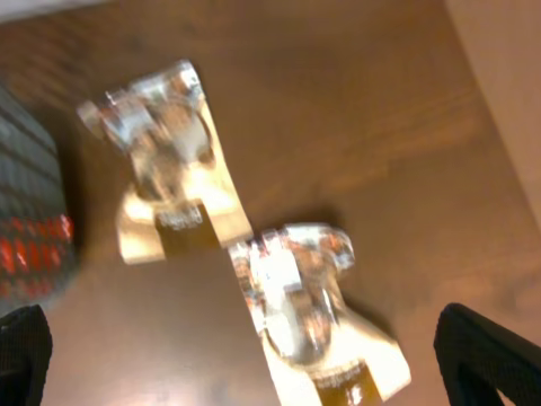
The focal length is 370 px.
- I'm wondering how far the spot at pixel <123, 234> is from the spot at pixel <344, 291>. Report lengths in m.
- ~0.281 metres
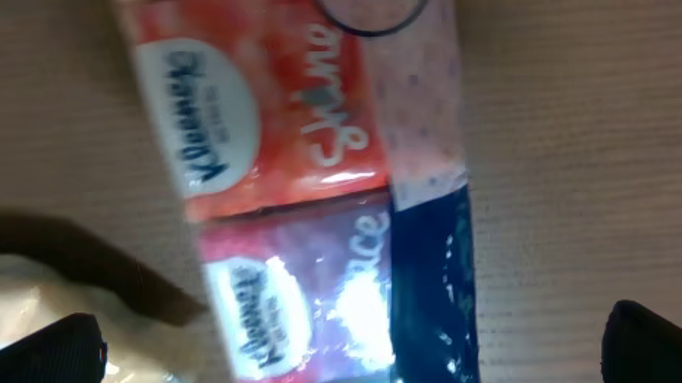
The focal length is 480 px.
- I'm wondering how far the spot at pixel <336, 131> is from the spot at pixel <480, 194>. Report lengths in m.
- ~0.089 metres
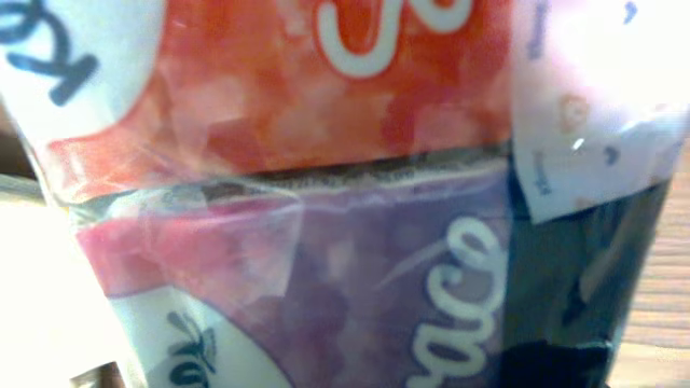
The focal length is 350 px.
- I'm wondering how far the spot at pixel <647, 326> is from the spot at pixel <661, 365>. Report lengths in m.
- ~0.023 metres
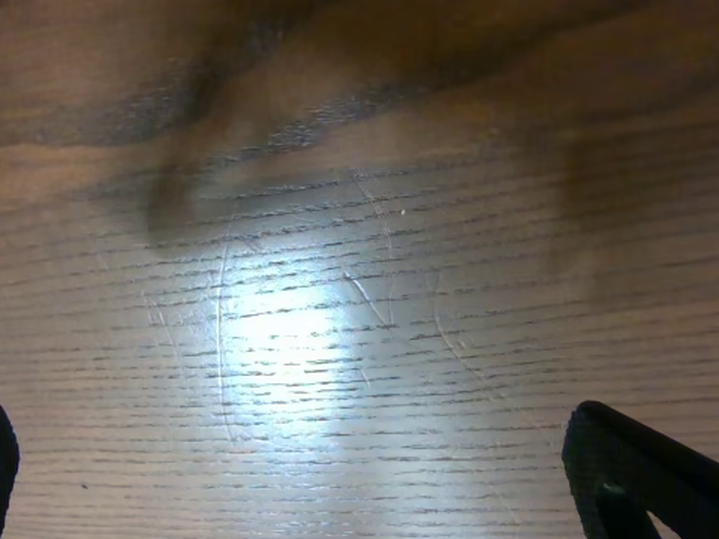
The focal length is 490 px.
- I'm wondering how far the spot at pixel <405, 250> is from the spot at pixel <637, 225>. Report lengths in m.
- ~0.052 metres
